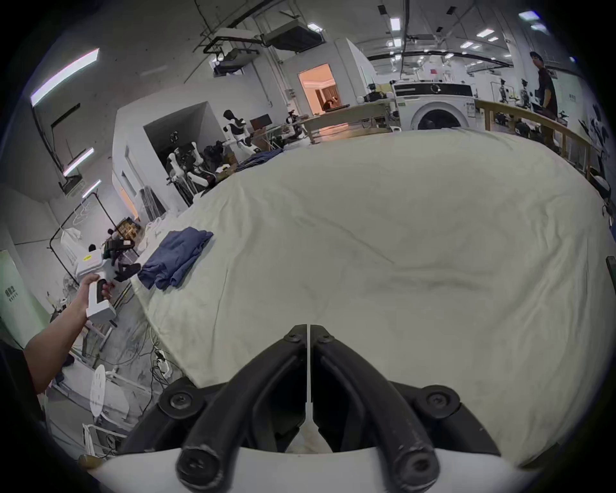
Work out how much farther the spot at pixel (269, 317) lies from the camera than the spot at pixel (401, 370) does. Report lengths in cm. Around 8.9 centimeters
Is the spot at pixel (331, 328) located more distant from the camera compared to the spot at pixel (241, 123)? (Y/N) N
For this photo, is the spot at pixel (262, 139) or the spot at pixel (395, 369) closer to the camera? The spot at pixel (395, 369)
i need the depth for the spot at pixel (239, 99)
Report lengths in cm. Around 398.6 centimeters
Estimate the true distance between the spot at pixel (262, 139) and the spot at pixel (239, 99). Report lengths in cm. Around 187.7 centimeters
